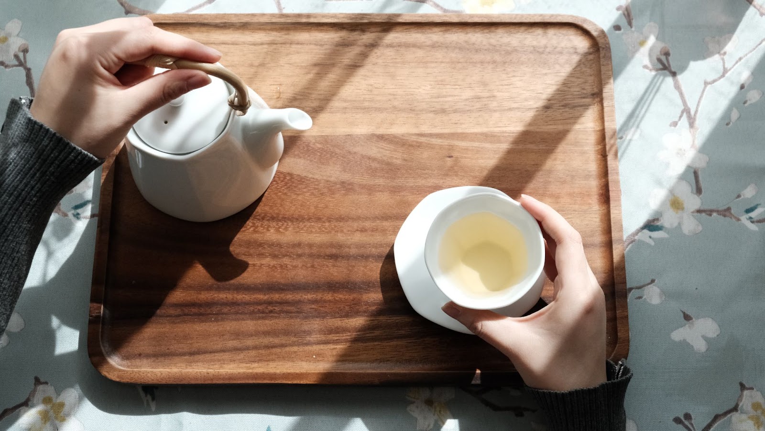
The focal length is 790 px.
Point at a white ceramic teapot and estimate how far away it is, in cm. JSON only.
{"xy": [208, 146], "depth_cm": 53.3}
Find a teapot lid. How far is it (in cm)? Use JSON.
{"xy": [187, 120], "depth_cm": 53.1}
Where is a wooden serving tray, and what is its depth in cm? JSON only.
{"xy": [359, 198], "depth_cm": 63.7}
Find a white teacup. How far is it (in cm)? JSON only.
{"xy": [487, 240], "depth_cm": 59.3}
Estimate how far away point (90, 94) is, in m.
0.530
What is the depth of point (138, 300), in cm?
62.1
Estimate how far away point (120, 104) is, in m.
0.523
